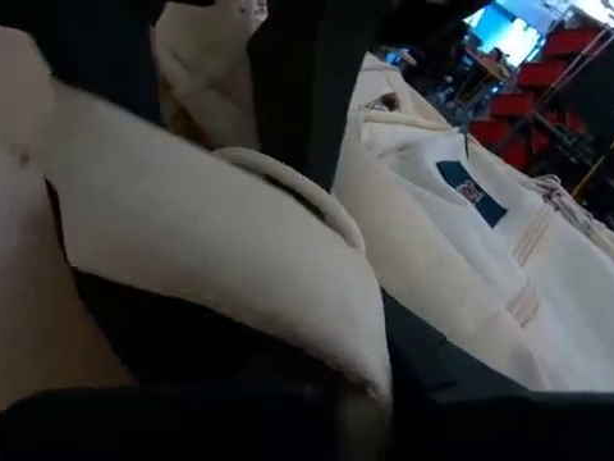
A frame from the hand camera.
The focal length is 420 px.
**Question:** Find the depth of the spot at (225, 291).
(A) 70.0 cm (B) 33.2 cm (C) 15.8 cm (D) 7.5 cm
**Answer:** D

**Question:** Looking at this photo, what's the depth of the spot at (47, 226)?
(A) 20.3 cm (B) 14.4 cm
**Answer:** A

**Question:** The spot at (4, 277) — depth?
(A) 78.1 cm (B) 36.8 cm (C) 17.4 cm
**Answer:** C

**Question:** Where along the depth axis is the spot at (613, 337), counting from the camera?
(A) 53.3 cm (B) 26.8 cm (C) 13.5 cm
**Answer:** B

